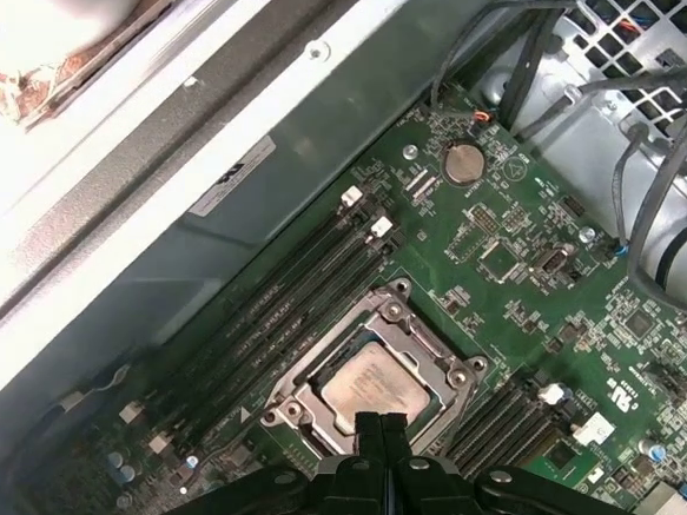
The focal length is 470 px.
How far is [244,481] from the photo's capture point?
0.106 meters

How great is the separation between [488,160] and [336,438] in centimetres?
16.0

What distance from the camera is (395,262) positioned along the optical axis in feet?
0.786

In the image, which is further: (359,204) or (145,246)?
(359,204)

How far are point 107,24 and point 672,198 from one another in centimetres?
32.5

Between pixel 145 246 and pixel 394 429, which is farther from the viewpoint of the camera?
pixel 394 429

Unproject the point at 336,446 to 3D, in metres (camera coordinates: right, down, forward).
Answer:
(-0.003, 0.093, 0.230)

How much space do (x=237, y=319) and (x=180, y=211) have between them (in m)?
0.153

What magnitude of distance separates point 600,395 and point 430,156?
0.495 ft

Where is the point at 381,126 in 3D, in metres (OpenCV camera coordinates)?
(0.019, -0.066, 0.234)

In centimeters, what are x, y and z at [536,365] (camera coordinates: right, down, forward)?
(9.9, 5.5, 23.7)

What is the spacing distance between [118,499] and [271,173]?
0.190 m

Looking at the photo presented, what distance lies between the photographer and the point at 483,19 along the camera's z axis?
21.9 centimetres

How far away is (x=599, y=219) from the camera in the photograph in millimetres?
251

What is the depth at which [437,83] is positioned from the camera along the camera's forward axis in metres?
0.212

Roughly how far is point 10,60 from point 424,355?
273mm

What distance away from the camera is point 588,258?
0.239m

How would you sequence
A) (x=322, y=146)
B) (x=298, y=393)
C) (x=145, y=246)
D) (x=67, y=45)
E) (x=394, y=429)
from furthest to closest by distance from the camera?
(x=67, y=45)
(x=298, y=393)
(x=322, y=146)
(x=394, y=429)
(x=145, y=246)

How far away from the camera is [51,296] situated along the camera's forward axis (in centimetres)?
9.1

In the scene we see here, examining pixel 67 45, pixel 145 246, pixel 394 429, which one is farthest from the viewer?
pixel 67 45

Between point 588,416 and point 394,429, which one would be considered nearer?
point 394,429

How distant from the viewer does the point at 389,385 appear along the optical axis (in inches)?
9.03

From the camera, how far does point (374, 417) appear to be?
0.143 metres
